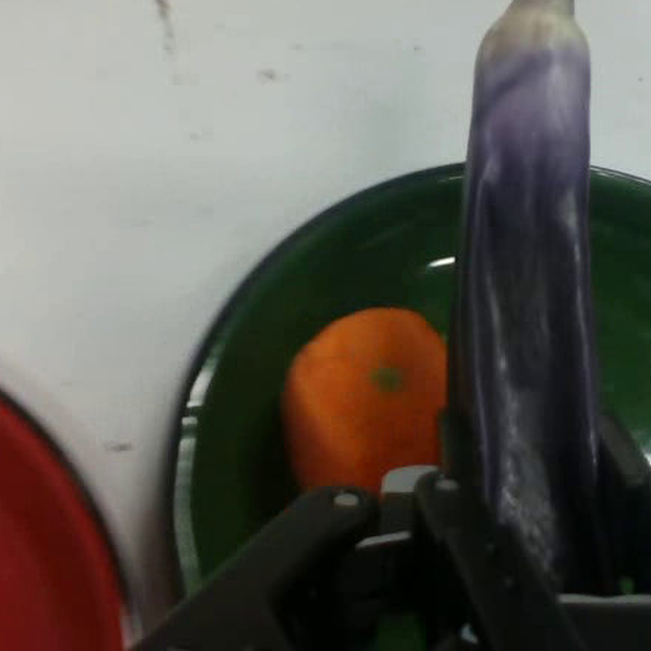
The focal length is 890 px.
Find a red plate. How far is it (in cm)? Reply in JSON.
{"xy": [11, 561], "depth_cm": 27.0}
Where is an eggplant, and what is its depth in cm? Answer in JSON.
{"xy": [523, 389], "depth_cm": 16.0}
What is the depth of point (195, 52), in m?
0.363
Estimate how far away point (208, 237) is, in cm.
32.6
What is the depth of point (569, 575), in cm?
15.0
